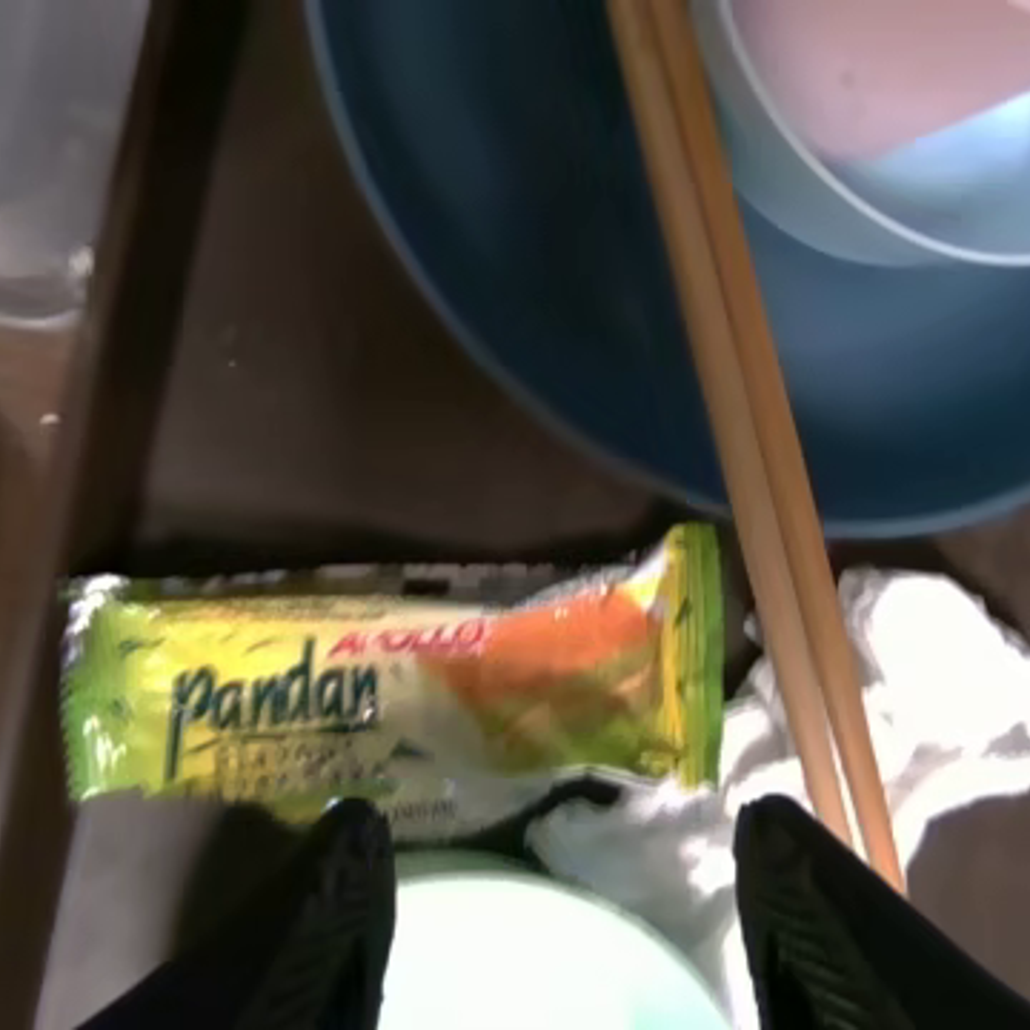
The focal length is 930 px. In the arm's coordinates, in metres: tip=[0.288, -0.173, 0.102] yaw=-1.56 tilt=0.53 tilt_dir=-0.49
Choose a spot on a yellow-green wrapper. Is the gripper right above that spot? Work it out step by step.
Yellow-green wrapper: pixel (393, 696)
Where the gripper would land: (418, 680)
Error right in the picture ≈ -0.005 m
Error up in the picture ≈ -0.003 m
Picture right, in the arm's axes = (cos(yaw), sin(yaw)) = (cos(-1.56), sin(-1.56)) = (0.011, -1.000)
Picture up, in the arm's axes = (-sin(yaw), cos(yaw)) = (1.000, 0.011)
Move = error right * picture right + error up * picture up = -0.005 * (0.011, -1.000) + (-0.003) * (1.000, 0.011) = (-0.003, 0.005) m
Goal = tip + move = (0.288, -0.173) + (-0.003, 0.005) = (0.285, -0.168) m
Distance to move = sqrt((-0.003)^2 + 0.005^2) = 0.006 m
Lined up (within 0.02 m)? 0.006 < 0.02, so yes
